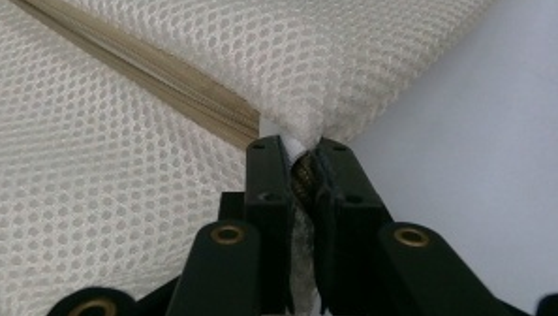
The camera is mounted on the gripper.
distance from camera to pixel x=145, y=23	13.2 cm
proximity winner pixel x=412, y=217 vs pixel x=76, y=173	Pixel x=76, y=173
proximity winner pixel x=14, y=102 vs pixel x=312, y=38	Pixel x=312, y=38
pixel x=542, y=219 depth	15.7 cm
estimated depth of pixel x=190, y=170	12.4 cm
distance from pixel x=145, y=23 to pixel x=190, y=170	5.2 cm
